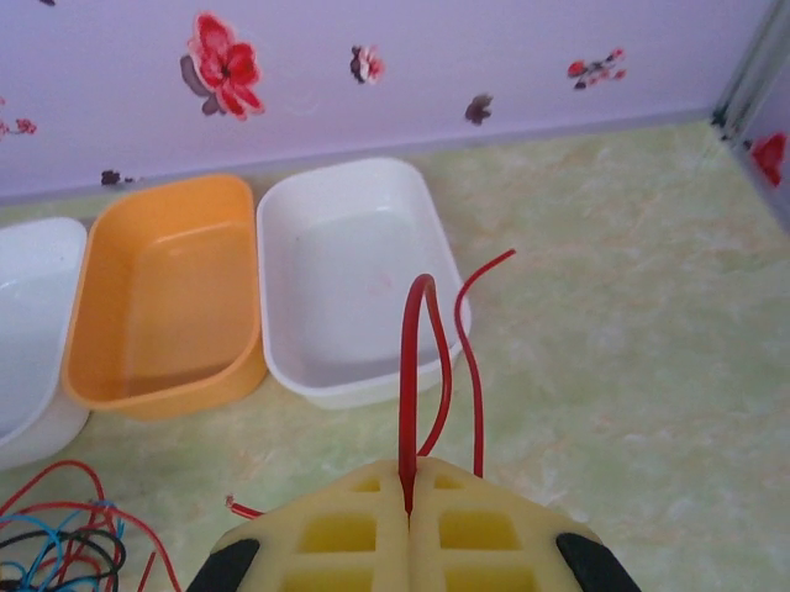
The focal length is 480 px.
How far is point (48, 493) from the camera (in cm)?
39.2
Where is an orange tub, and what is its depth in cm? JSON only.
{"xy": [163, 344], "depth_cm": 46.0}
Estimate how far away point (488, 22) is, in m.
0.50
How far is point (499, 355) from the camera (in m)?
0.42
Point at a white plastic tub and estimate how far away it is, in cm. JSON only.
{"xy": [349, 231], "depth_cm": 51.5}
